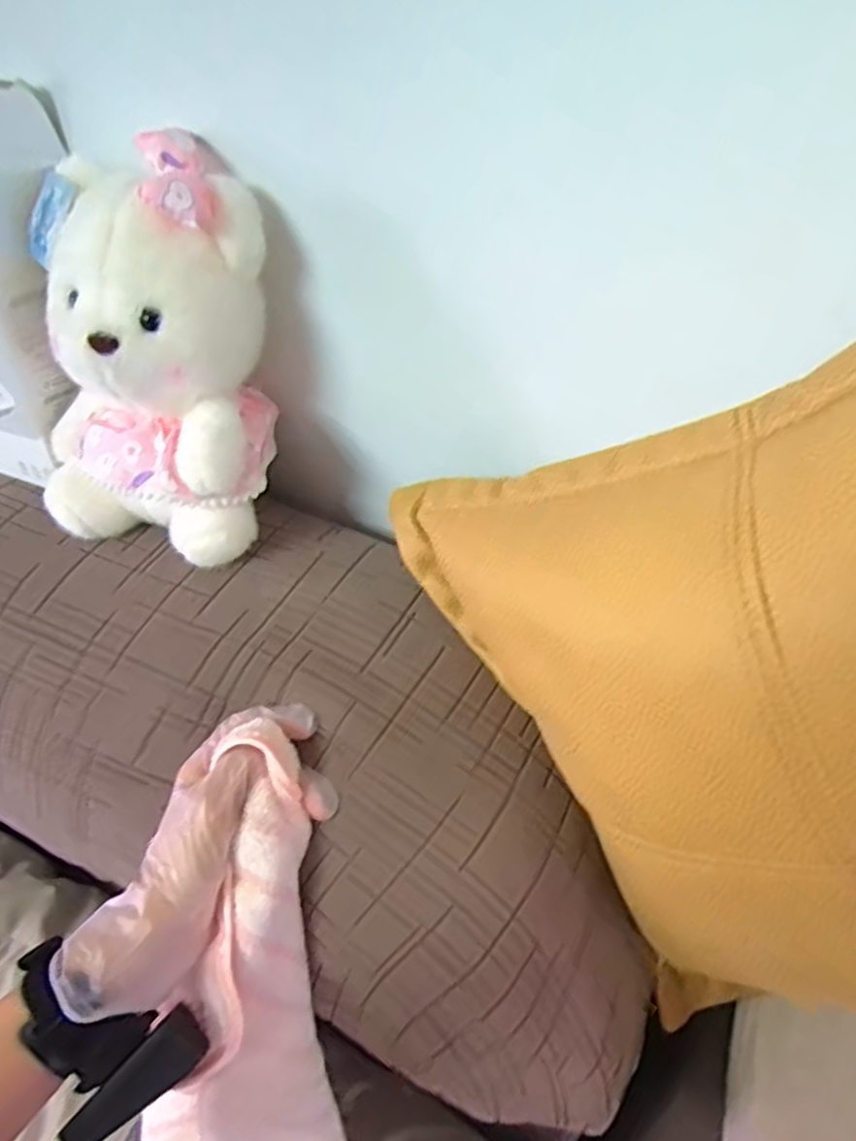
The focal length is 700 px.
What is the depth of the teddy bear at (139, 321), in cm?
43.0
